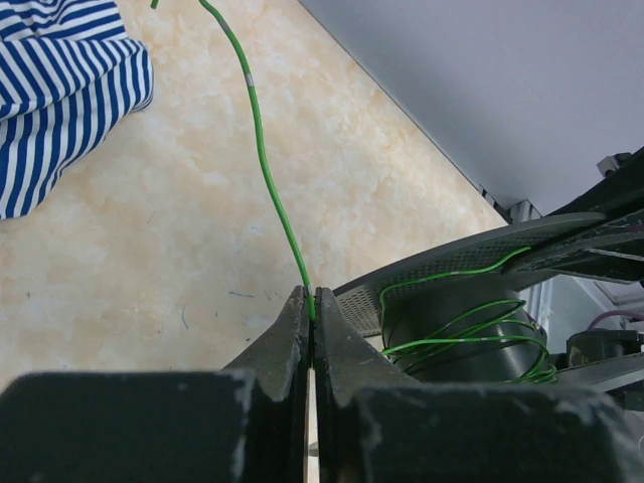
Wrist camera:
Question: In this image, which is closer: the spot at pixel (84,84) or the spot at pixel (419,258)?
Answer: spot at pixel (419,258)

Question: Tell me: the spot at pixel (437,42) or the spot at pixel (601,321), which is nearer the camera?
Answer: spot at pixel (437,42)

Question: Find the depth of the spot at pixel (511,195). (in centimeters) Round it. Digits only.
Answer: 75

Question: Estimate the distance that separates the spot at pixel (84,84) and the spot at pixel (6,77). (in centimeters) Round it. Digits only.
Answer: 5

Question: Give me the range from the camera to the spot at pixel (6,77). (in centimeters) Round it. Digits only.
Answer: 28

